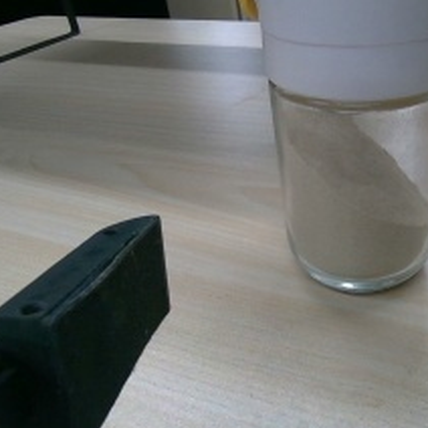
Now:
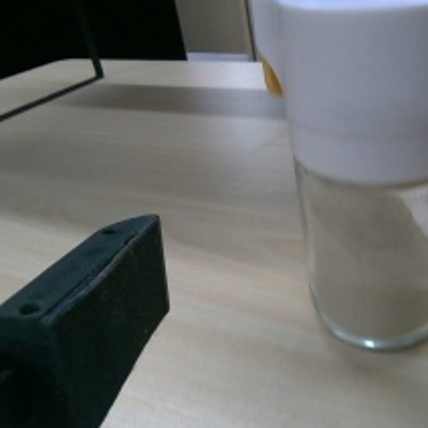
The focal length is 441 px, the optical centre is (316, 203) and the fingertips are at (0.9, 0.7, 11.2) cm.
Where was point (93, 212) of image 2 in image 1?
[65, 163]
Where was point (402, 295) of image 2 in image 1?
[382, 232]
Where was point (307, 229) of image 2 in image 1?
[284, 161]
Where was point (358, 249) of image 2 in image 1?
[336, 178]
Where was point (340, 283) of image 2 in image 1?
[317, 218]
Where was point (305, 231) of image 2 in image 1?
[282, 165]
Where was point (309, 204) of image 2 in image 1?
[285, 132]
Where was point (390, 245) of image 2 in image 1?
[370, 173]
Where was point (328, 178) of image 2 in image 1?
[304, 98]
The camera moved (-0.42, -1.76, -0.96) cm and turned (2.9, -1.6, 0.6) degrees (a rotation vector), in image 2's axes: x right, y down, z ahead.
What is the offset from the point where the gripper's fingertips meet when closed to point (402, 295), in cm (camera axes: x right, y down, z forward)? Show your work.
Match in image 1: (382, 232)
Lens distortion: small
Corrected for the turn = (382, 232) rotated by (-2.9, 1.6, -0.6) degrees = (395, 254)
Parallax in y = 254 - 295 = -41 px
Pixels from centre = 254 - 203 = 51 px
Depth = (focal length * move down - pixels from centre * move ahead) / parallax = (441 * (-1.76) - 51 * (-0.96)) / (-41) = (-776.16 - (-48.96)) / (-41) = -727.2 / (-41) = 17.7 cm
Right of the camera = (x - centre x) * depth / focal length = (402 - 316) * 17.7 / 441 = 3.5 cm
Down from the camera = (y - centre y) * depth / focal length = (295 - 203) * 17.7 / 441 = 3.7 cm
From the fingertips = (right, down, depth) - fingertips = (3.5, 3.7, 17.7) - (0.9, 0.7, 11.2) = (2.6, 3.0, 6.5) cm
Would the fingertips close on that exact spot? no
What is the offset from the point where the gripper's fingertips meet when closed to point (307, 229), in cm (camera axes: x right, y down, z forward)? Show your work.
Match in image 1: (284, 161)
Lens distortion: small
Corrected for the turn = (284, 161) rotated by (-2.9, 1.6, -0.6) degrees = (296, 184)
Parallax in y = 184 - 229 = -45 px
Pixels from centre = 184 - 203 = -19 px
Depth = (focal length * move down - pixels from centre * move ahead) / parallax = (441 * (-1.76) - (-19) * (-0.96)) / (-45) = (-776.16 - 18.24) / (-45) = -794.4 / (-45) = 17.7 cm
Right of the camera = (x - centre x) * depth / focal length = (307 - 316) * 17.7 / 441 = -0.4 cm
Down from the camera = (y - centre y) * depth / focal length = (229 - 203) * 17.7 / 441 = 1.0 cm
From the fingertips = (right, down, depth) - fingertips = (-0.4, 1.0, 17.7) - (0.9, 0.7, 11.2) = (-1.3, 0.3, 6.5) cm
Would the fingertips close on that exact spot? no
